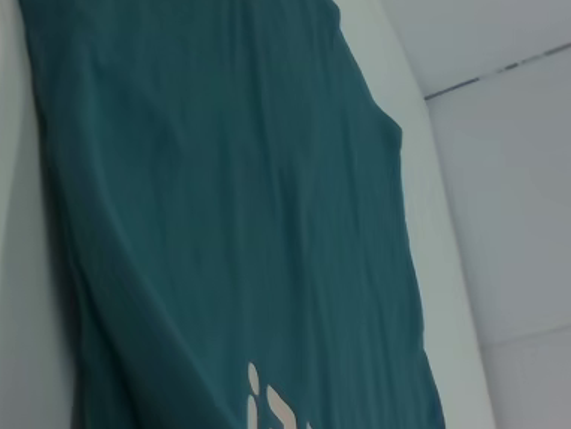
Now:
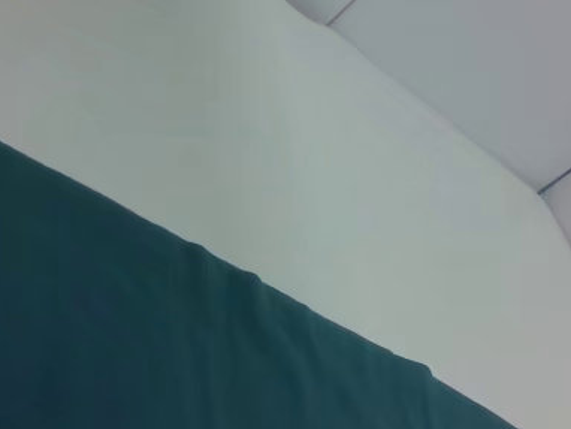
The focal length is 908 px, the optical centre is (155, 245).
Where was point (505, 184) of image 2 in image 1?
[408, 76]
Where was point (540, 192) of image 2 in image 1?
[426, 97]
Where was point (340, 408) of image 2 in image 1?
[311, 129]
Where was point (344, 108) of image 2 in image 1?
out of view
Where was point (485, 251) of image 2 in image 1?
[391, 108]
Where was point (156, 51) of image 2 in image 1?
out of view
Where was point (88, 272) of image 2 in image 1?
out of view
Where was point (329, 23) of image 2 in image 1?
out of view
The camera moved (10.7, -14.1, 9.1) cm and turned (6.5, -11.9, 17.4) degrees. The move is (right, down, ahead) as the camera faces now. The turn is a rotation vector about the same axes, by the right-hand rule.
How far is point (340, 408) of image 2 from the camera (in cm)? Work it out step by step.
Same point in image 1: (311, 129)
Lens distortion: small
Without the rotation = (311, 129) rotated by (-6.5, 11.9, -17.4) degrees = (480, 155)
Disparity in y = 155 - 408 = -253 px
Pixels from centre = 155 - 245 = -90 px
Depth = (focal length · move down - pixels from centre · move ahead) / disparity = (908 · (-14.1) - (-90) · 9.1) / (-253) = (-12802.8 - (-819)) / (-253) = -11983.8 / (-253) = 47.4 cm
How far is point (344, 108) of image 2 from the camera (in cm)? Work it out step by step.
Same point in image 1: out of view, so can't triangulate
Depth ≈ 79.1 cm
